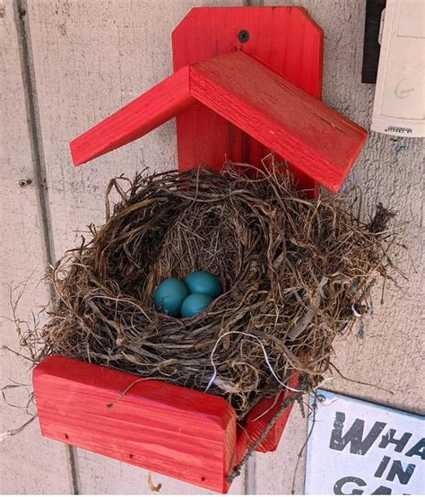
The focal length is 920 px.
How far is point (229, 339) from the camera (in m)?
0.583
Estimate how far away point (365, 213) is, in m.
0.697
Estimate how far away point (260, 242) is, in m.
0.634
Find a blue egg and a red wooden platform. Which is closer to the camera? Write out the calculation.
Blue egg: pixel (170, 296), depth ≈ 64.8 cm
Red wooden platform: pixel (138, 421), depth ≈ 56.6 cm
Compare the depths: 56.6 < 64.8
Closer: red wooden platform
